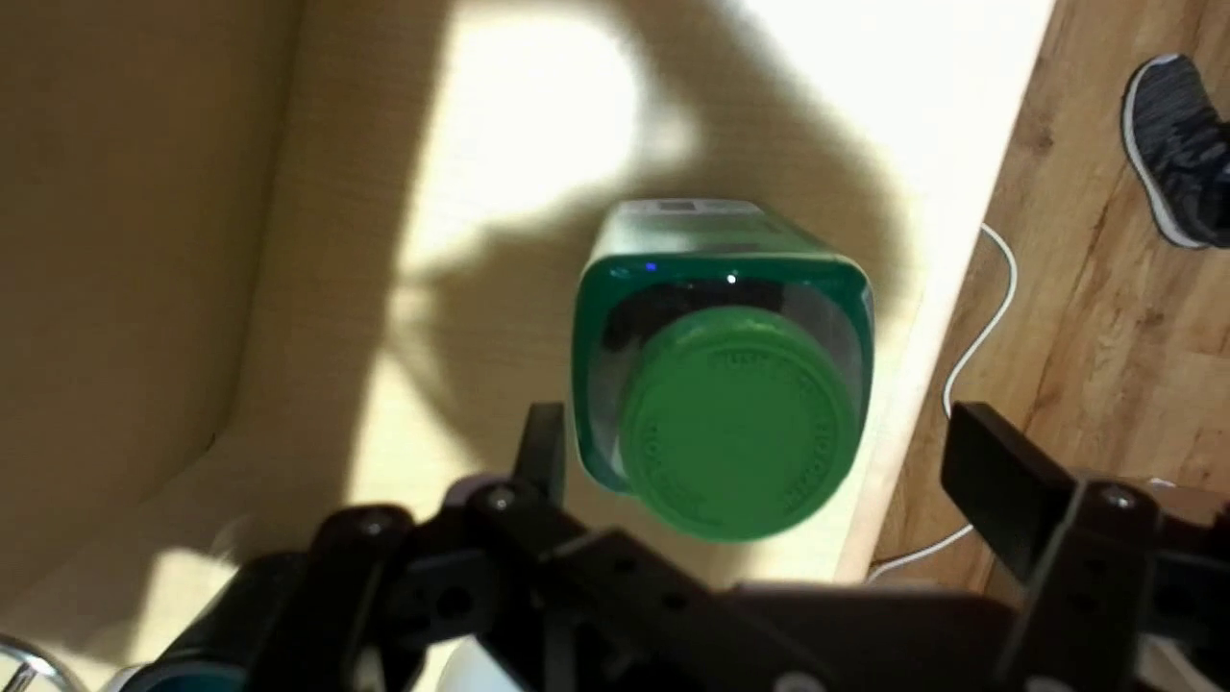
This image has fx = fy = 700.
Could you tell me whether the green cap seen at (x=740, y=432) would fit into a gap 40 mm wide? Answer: no
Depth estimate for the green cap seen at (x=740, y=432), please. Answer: approximately 6.5 in
